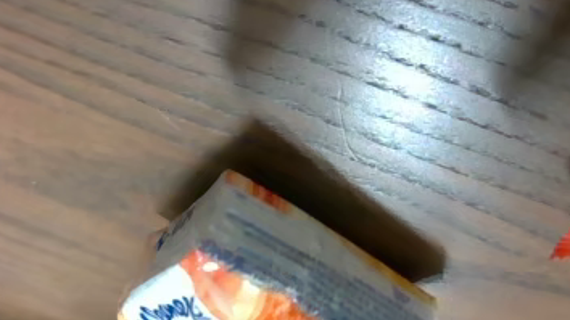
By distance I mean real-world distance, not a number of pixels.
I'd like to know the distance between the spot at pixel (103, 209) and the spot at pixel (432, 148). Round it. 4in
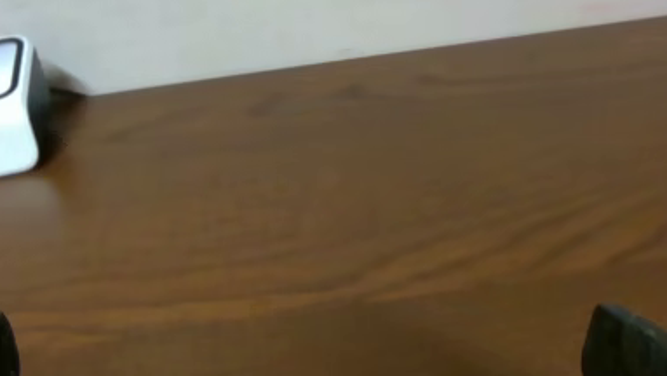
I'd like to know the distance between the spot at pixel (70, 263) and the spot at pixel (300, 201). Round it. 6in
